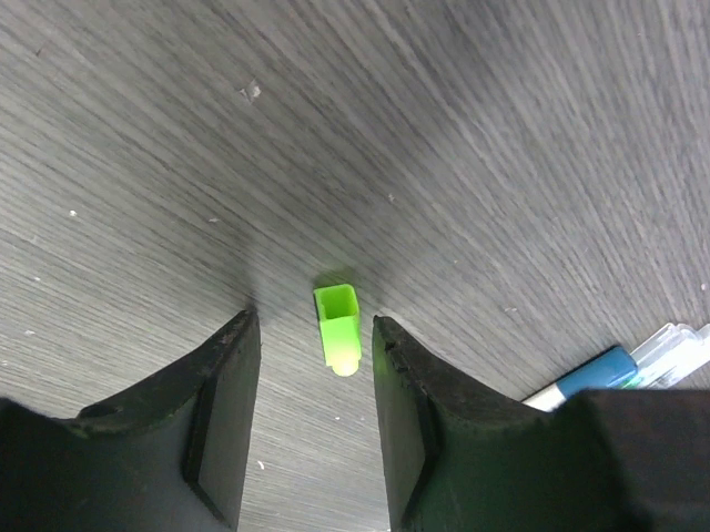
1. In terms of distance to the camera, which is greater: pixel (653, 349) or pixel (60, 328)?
pixel (653, 349)
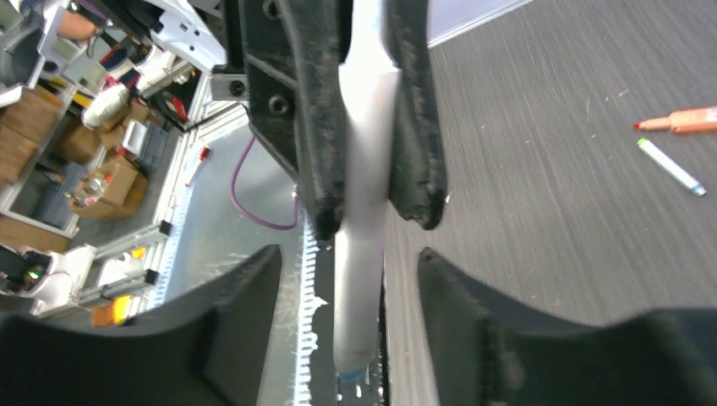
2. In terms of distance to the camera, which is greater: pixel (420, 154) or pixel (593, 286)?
pixel (593, 286)
